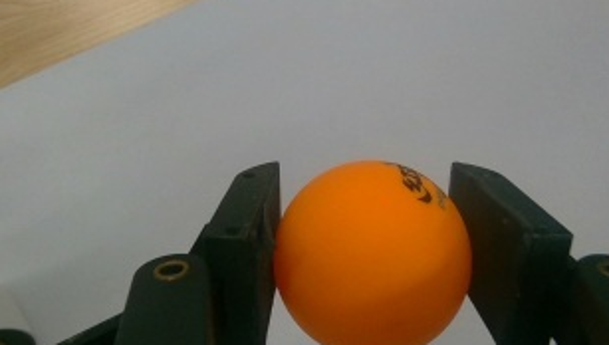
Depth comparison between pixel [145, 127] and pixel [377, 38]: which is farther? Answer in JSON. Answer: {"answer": "pixel [377, 38]"}
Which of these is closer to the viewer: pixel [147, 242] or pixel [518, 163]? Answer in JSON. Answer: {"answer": "pixel [147, 242]"}
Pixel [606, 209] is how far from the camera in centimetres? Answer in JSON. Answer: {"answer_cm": 25.9}
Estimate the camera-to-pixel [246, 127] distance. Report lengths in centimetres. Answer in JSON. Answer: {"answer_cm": 26.7}
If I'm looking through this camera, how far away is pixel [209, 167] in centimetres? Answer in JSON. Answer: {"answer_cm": 25.3}
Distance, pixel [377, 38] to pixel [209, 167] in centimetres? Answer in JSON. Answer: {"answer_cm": 15.2}
